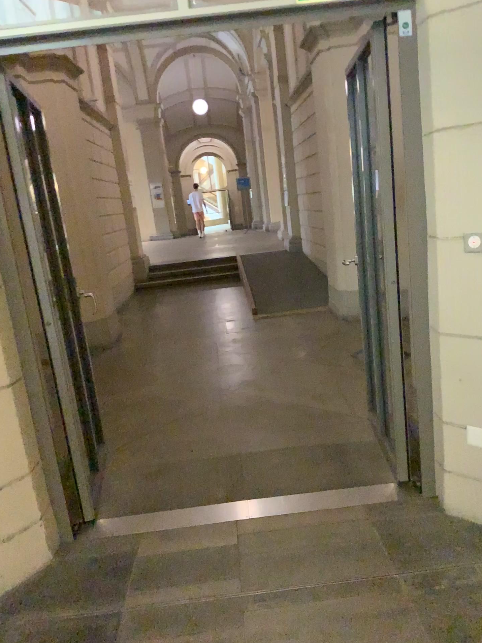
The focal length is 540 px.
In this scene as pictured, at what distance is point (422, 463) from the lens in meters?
2.53

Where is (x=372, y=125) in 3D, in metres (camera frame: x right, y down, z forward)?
(0.60, -0.89, 2.45)

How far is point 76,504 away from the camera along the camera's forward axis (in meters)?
2.57

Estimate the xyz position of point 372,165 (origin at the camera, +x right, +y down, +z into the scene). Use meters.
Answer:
(0.62, -0.73, 2.53)

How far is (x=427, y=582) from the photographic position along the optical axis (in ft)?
6.58

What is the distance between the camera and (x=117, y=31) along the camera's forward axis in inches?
81.8

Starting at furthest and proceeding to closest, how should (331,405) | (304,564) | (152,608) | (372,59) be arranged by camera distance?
(331,405) > (372,59) > (304,564) > (152,608)

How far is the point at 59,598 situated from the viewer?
7.06 feet

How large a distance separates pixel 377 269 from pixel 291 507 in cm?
122

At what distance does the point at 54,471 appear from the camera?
97.0 inches

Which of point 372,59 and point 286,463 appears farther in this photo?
point 286,463

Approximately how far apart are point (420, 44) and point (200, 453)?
2392 mm

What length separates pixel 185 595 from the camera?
2.09 meters

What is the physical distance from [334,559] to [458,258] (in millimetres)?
1304

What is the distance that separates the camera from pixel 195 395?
4229 mm

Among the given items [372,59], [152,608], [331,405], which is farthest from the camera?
[331,405]

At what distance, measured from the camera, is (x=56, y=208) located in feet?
9.49

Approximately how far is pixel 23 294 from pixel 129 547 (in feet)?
3.98

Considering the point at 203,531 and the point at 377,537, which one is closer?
the point at 377,537

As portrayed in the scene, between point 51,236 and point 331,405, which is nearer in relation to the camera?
point 51,236

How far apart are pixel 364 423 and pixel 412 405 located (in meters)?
0.93

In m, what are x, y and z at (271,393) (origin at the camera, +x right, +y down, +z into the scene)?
(0.23, 0.55, 4.12)

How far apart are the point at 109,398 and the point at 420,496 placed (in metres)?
2.66
